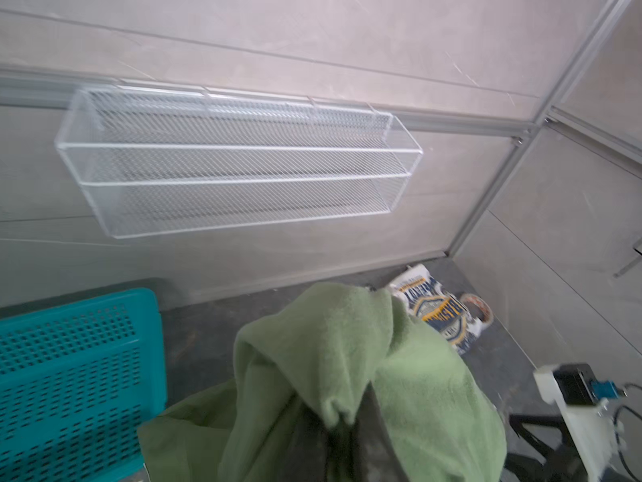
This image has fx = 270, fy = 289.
Please tell me the depth of the spot at <114, 376> as seen from the camera.

51.6 centimetres

What depth would a depth sensor at the camera report for the spot at <73, 47>?

32.7 centimetres

How far is the spot at <587, 19> from me, looking through this camera?

48.6 centimetres

Give me the depth of the spot at <352, 119>.

46.1 centimetres

From the camera's point of view, which is nearer: the spot at <544, 150> or the spot at <425, 58>?

The spot at <425, 58>

